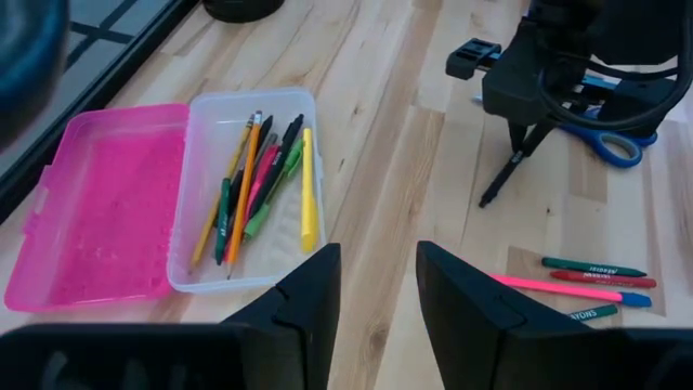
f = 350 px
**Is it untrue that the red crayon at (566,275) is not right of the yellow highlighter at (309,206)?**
Yes.

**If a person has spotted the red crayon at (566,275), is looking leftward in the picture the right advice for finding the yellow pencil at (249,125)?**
Yes.

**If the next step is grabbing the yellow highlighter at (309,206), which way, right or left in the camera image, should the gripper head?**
Left.

